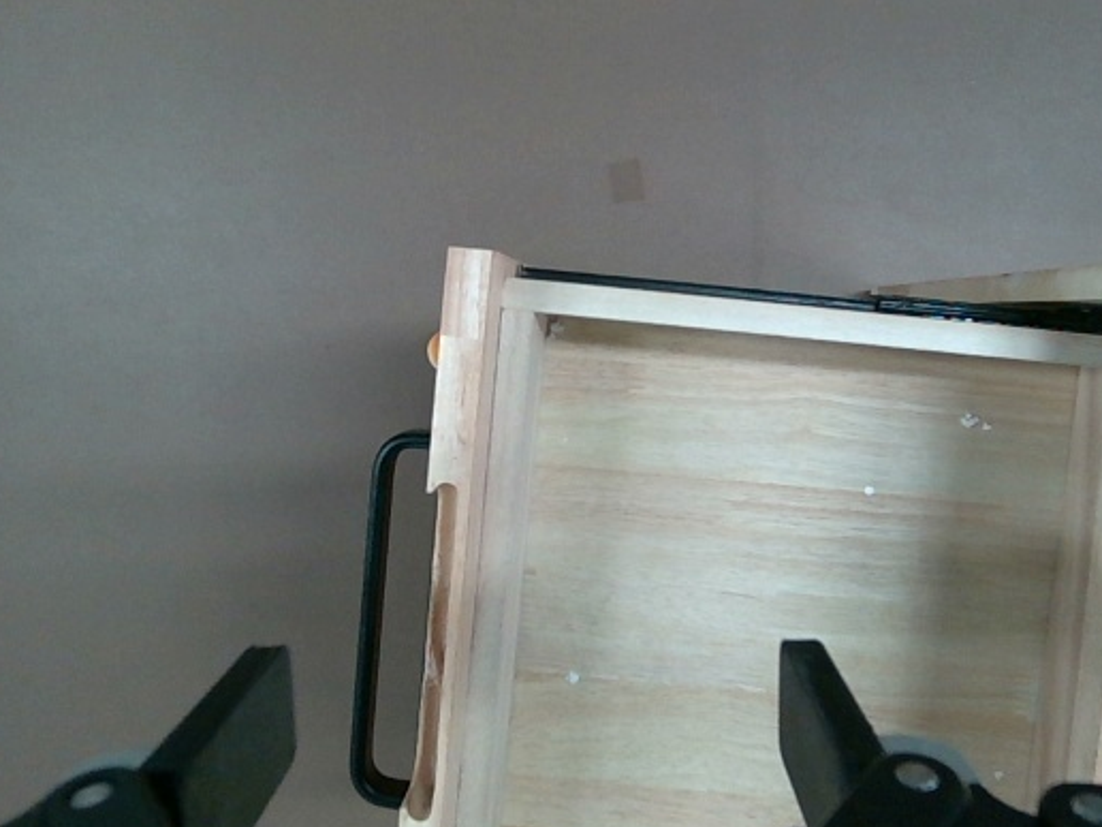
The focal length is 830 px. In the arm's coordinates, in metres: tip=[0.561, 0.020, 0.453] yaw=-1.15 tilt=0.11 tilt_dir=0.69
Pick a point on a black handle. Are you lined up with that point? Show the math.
Black handle: at (383, 789)
Where the gripper would land: (579, 432)
Gap right in the image ≈ -0.085 m
Gap up in the image ≈ -0.149 m
Image right, in the arm's axes = (cos(yaw), sin(yaw)) = (cos(-1.15), sin(-1.15)) = (0.408, -0.913)
Image up, in the arm's axes = (-sin(yaw), cos(yaw)) = (0.913, 0.408)
Move = gap right * image right + gap up * image up = -0.085 * (0.408, -0.913) + (-0.149) * (0.913, 0.408) = (-0.171, 0.017) m
New position = tip + move = (0.561, 0.020) + (-0.171, 0.017) = (0.390, 0.037) m
Length of the move = sqrt((-0.171)^2 + 0.017^2) = 0.172 m
Lined up (within 0.02 m)? 0.172 >= 0.02, so no
